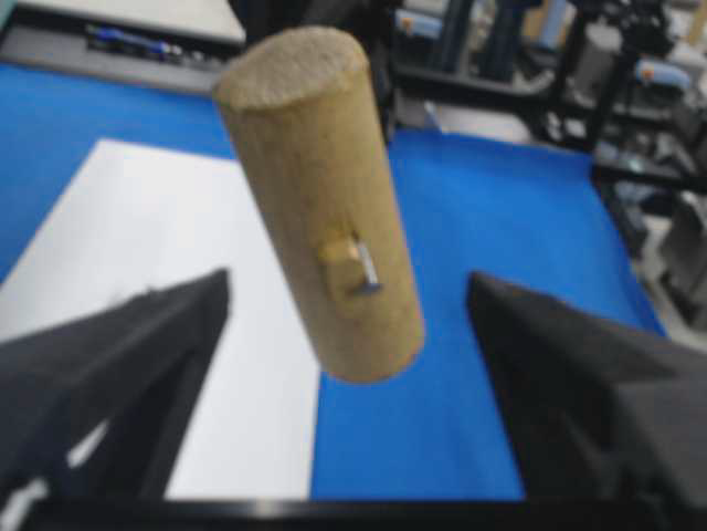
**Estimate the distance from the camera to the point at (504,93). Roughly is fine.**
913 mm.

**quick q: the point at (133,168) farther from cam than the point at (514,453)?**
Yes.

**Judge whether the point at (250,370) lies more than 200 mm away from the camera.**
Yes.

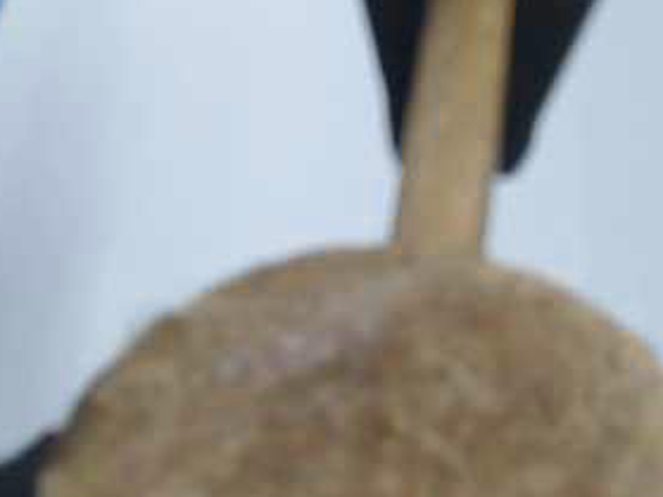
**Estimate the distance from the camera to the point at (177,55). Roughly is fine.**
486 mm.

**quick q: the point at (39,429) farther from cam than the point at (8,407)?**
No.

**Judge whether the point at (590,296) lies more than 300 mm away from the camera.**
Yes.

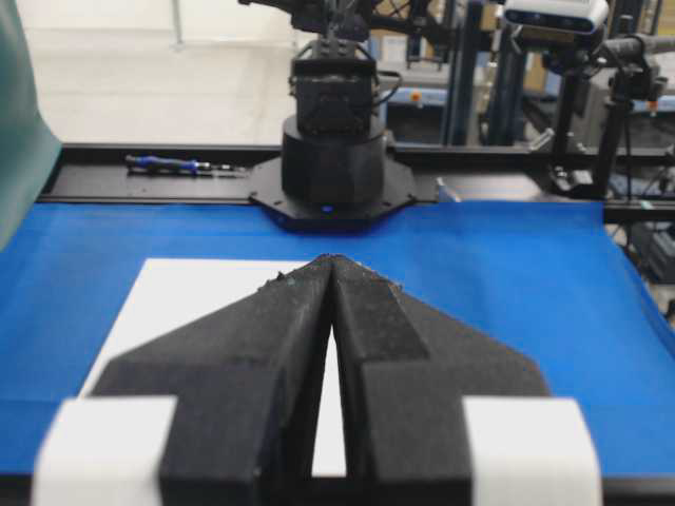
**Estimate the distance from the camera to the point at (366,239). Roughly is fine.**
752 mm.

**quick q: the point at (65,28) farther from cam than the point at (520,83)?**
Yes.

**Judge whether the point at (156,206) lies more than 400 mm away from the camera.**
Yes.

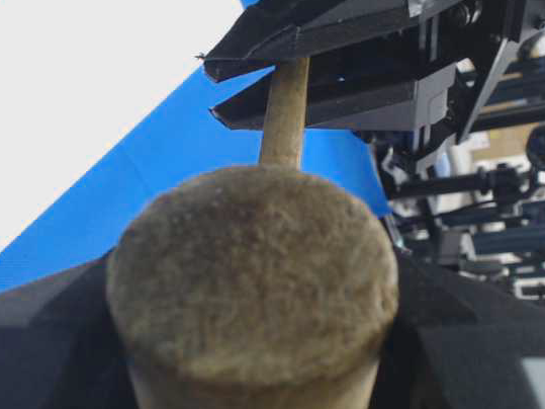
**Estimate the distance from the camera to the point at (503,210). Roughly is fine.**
777 mm.

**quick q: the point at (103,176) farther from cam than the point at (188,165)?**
No.

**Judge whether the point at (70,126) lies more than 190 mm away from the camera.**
Yes.

